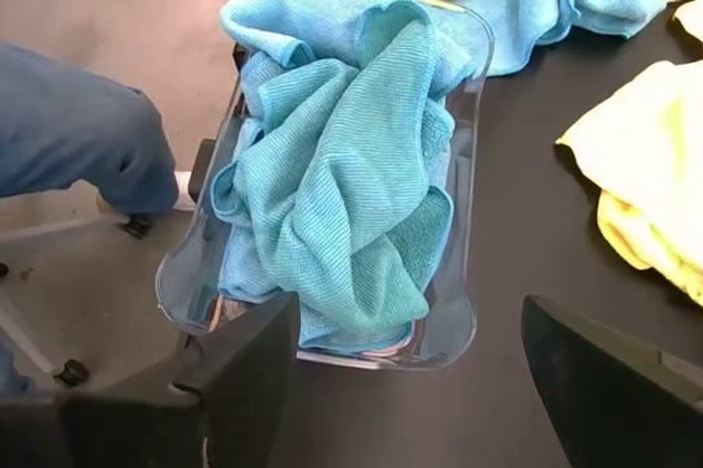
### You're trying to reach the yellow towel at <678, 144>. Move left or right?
Looks like right.

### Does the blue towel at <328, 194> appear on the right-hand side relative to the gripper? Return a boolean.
False

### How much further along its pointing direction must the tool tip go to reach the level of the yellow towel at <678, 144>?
The yellow towel at <678, 144> is 10.8 inches ahead.

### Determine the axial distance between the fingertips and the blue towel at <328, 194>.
Around 4.8 inches to go.

